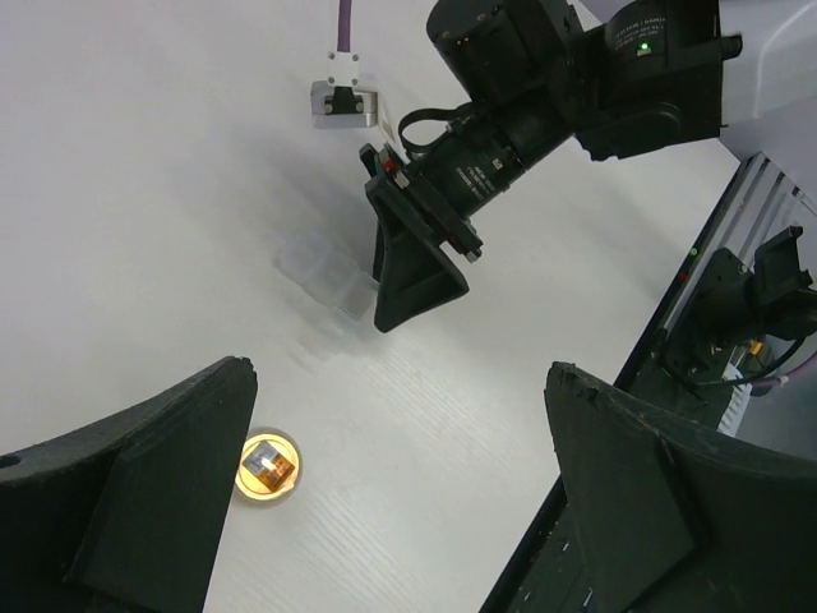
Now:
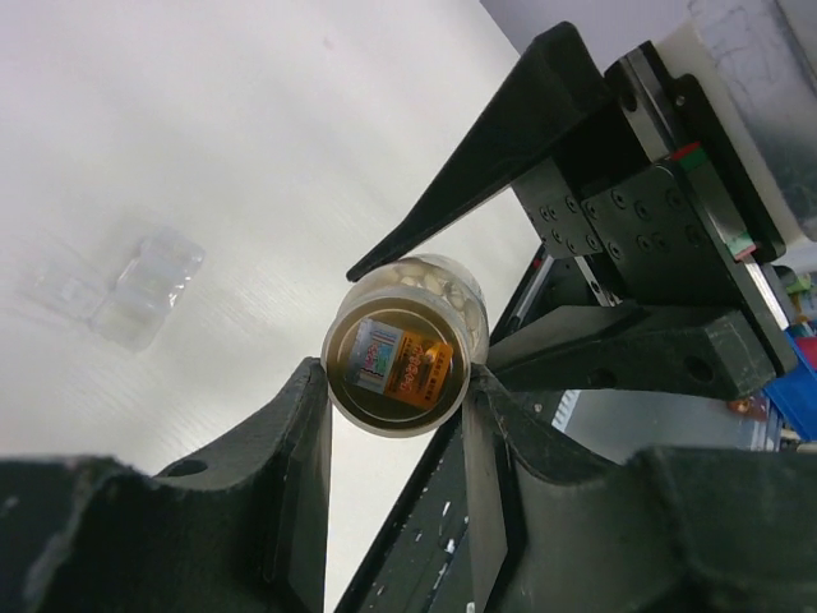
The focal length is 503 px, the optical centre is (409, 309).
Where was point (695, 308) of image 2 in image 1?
out of view
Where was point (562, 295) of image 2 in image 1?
[711, 308]
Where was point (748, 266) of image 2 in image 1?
out of view
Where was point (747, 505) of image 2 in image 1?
on the gripper
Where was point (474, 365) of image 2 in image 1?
on the gripper
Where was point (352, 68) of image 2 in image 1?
hidden
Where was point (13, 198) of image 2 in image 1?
[219, 217]
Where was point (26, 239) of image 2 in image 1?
[227, 248]
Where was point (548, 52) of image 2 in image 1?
moved
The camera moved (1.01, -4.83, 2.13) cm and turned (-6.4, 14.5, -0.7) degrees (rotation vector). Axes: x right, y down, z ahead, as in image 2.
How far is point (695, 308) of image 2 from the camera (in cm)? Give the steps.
In image 1: out of view, so can't triangulate
Depth by eye: about 13.2 cm
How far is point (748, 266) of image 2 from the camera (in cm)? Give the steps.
In image 1: out of view, so can't triangulate
Depth by eye: about 12.2 cm
